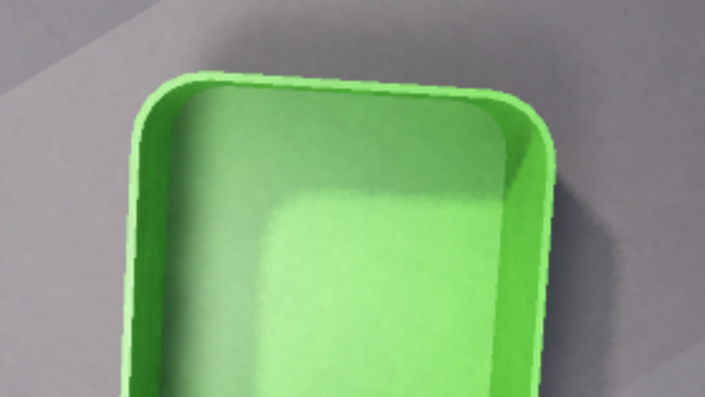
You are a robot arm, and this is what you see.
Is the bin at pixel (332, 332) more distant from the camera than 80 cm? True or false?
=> false
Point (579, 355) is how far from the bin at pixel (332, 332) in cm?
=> Best guess: 9.8 cm.
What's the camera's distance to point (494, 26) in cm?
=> Somewhere near 40.3 cm.
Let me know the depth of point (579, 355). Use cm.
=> That's 41.5 cm.
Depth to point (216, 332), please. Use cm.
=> 40.5 cm.
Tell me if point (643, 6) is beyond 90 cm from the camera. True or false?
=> false
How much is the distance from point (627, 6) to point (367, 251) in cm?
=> Best guess: 13.7 cm.
